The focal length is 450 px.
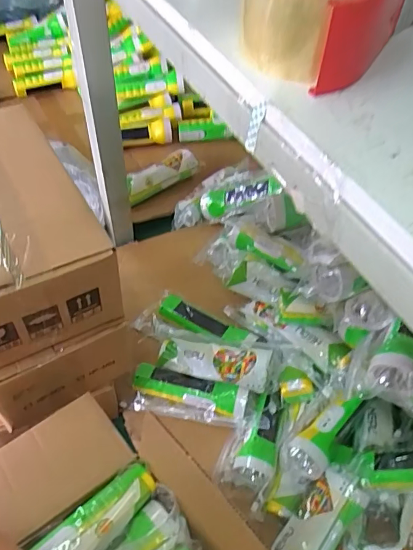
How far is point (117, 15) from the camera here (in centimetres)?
121.9

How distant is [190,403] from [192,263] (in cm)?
29.7

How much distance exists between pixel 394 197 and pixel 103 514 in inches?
13.11

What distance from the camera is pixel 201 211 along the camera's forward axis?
903 mm

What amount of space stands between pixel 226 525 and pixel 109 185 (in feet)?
2.08

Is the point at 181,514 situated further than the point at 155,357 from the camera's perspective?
No

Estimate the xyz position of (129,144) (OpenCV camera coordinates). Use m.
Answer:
(-0.185, -0.305, 1.098)

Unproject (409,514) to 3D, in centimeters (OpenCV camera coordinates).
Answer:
(24.1, 28.7, 53.4)

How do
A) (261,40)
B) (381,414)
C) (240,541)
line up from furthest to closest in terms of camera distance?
(381,414)
(261,40)
(240,541)

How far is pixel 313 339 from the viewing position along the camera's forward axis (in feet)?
2.07

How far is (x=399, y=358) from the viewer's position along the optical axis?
1.560 feet

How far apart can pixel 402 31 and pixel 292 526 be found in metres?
0.51

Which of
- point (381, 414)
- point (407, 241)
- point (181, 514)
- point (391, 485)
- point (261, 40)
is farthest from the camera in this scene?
point (381, 414)

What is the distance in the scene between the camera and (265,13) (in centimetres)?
33.5

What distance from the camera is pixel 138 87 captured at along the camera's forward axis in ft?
3.69

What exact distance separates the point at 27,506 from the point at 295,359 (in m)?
0.40

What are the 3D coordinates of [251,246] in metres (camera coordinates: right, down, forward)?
(0.064, -0.039, 0.680)

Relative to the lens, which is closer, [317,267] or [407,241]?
[407,241]

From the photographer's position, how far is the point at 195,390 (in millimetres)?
643

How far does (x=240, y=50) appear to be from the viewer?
372 millimetres

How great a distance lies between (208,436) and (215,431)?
12mm

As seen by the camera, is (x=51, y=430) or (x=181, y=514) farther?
(x=51, y=430)

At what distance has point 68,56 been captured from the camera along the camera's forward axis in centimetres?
132.4
